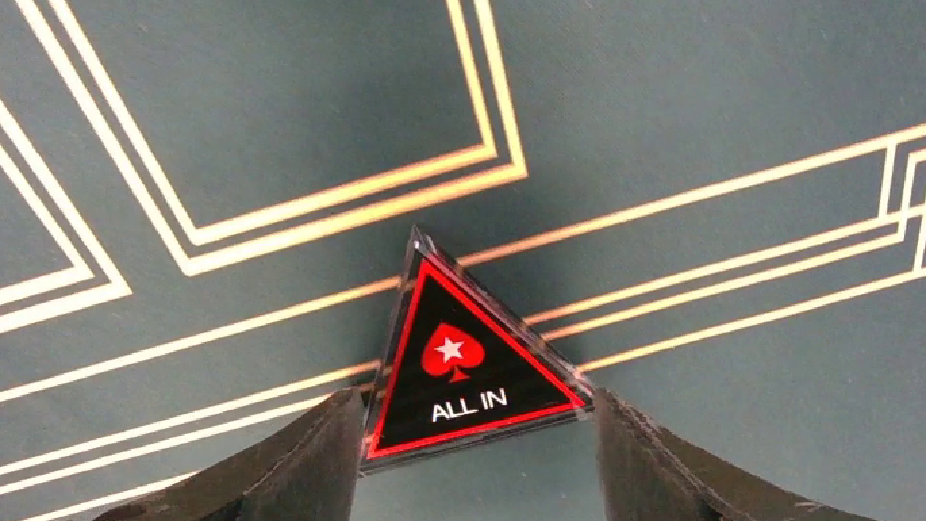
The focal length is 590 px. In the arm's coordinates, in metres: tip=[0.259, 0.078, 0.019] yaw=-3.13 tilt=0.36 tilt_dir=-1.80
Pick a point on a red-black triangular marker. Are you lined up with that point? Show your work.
Red-black triangular marker: at (467, 359)
Spot straight below the gripper: (472, 420)
Offset right in the image ≈ -0.002 m
Offset up in the image ≈ 0.019 m
Image right, in the arm's axes = (cos(yaw), sin(yaw)) = (cos(-3.13), sin(-3.13)) = (-1.000, -0.012)
Image up, in the arm's axes = (-sin(yaw), cos(yaw)) = (0.012, -1.000)
Move = offset right * image right + offset up * image up = -0.002 * (-1.000, -0.012) + 0.019 * (0.012, -1.000) = (0.002, -0.019) m
Target = tip + move = (0.259, 0.078) + (0.002, -0.019) = (0.261, 0.059) m
Distance to move = sqrt(0.002^2 + (-0.019)^2) = 0.019 m
Lined up (within 0.02 m)? 0.019 < 0.02, so yes
